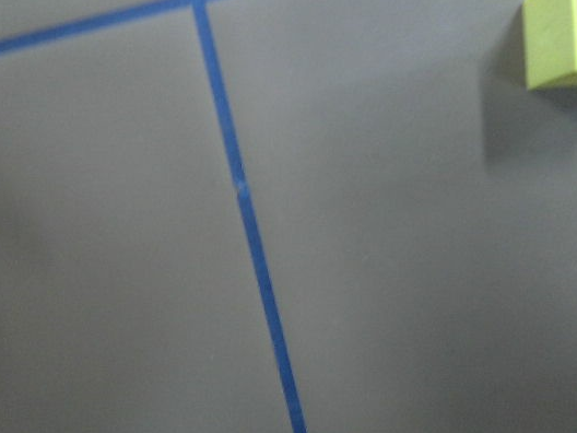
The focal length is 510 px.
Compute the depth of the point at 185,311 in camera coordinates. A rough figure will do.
About 37 cm
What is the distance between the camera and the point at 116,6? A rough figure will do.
About 35 cm
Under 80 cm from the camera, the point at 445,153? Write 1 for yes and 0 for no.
1
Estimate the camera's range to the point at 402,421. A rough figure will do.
About 38 cm
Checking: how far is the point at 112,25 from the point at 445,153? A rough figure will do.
About 25 cm
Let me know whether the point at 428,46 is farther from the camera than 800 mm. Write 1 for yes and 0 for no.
0
